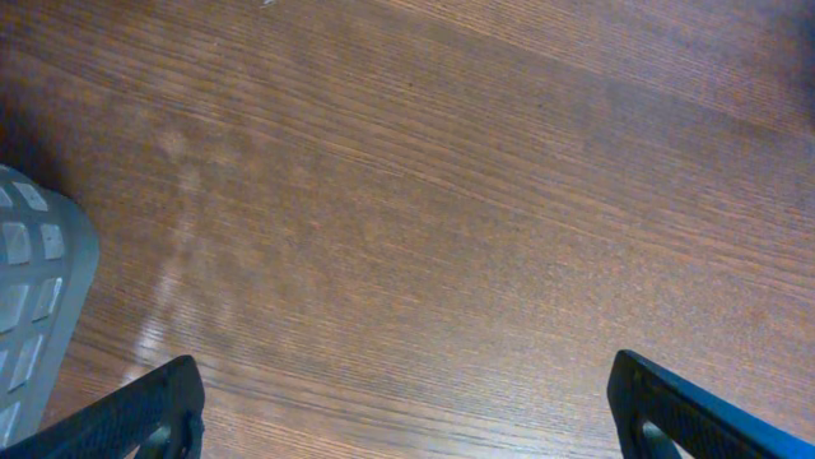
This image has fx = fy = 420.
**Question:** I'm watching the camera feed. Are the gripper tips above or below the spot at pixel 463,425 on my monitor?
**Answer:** The gripper tips appear above the spot at pixel 463,425 in the picture.

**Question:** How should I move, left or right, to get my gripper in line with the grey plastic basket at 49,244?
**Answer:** Left, I think.

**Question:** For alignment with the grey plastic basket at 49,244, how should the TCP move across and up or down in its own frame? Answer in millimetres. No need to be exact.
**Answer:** It's 178 mm left and 23 mm down in the gripper's frame.

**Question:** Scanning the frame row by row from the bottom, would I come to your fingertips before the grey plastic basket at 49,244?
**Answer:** Yes.

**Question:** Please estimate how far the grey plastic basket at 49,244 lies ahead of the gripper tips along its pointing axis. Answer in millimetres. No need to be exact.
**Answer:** Around 108 mm forward.

